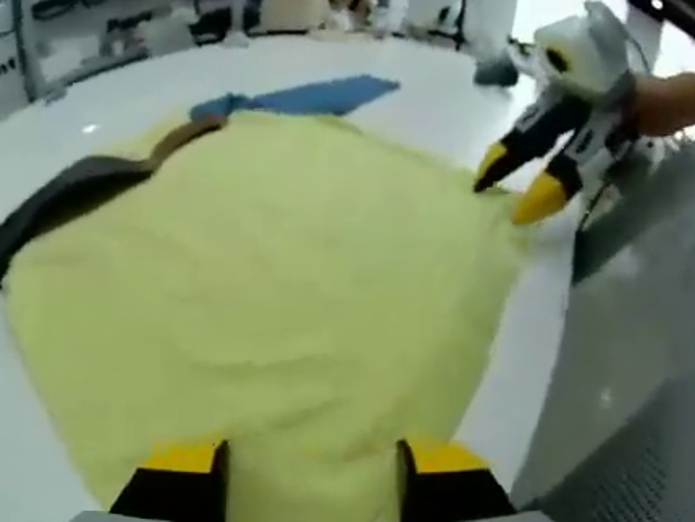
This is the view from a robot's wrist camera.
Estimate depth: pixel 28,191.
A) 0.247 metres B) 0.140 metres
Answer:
A) 0.247 metres
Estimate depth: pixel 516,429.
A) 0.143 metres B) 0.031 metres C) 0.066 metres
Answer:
A) 0.143 metres
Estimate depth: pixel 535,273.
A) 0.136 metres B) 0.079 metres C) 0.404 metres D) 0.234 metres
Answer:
D) 0.234 metres
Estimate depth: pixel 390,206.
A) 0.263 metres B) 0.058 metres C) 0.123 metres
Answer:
A) 0.263 metres
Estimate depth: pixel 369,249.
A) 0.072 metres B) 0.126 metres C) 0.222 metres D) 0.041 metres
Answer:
C) 0.222 metres
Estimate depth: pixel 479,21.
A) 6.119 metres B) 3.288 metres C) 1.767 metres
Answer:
B) 3.288 metres
